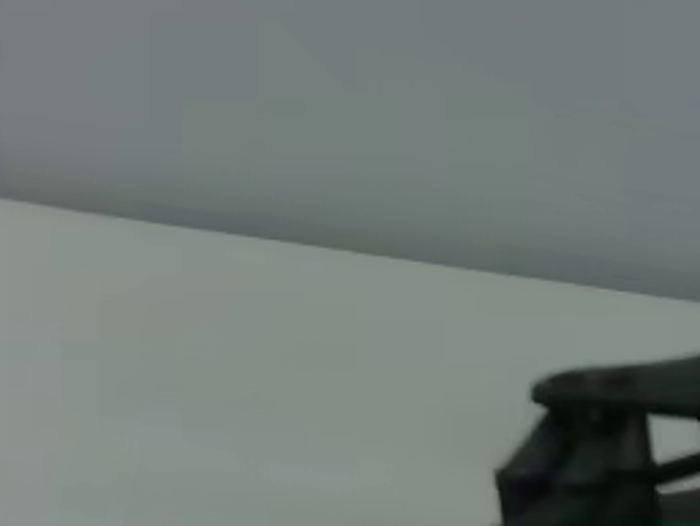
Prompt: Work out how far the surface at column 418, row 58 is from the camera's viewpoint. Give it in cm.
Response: 76.0 centimeters

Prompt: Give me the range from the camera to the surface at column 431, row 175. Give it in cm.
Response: 78.1 centimeters

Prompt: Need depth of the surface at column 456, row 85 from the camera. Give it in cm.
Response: 76.2 centimeters

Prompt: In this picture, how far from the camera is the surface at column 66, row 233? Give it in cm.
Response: 77.7 centimeters

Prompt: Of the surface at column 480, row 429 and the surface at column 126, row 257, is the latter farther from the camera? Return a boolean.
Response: true

